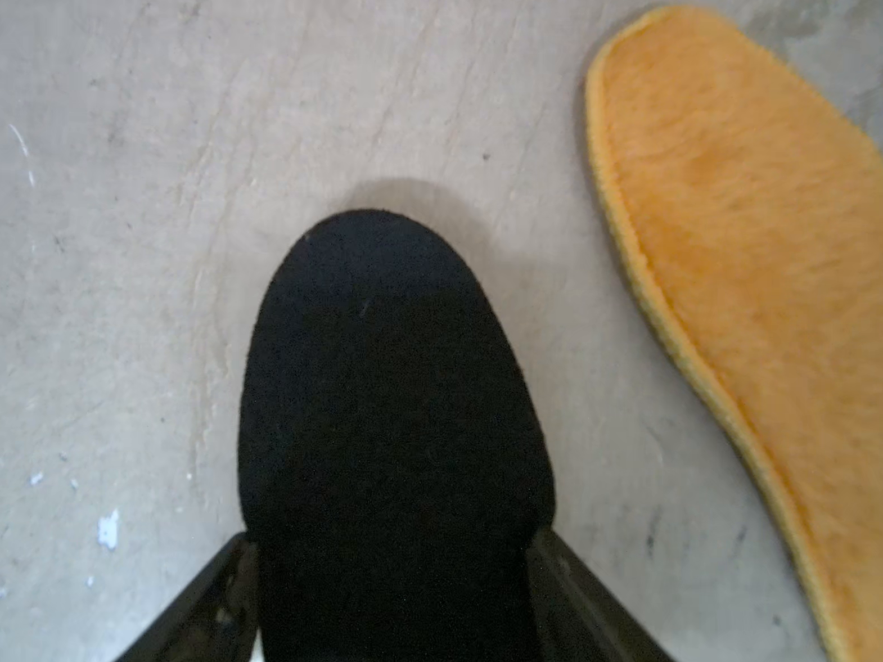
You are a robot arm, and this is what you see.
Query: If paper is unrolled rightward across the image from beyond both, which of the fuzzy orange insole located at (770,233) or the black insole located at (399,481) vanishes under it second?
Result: the fuzzy orange insole
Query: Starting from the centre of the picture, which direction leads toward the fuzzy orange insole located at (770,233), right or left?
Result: right
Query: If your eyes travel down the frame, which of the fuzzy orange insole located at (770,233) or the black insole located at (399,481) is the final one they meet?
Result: the black insole
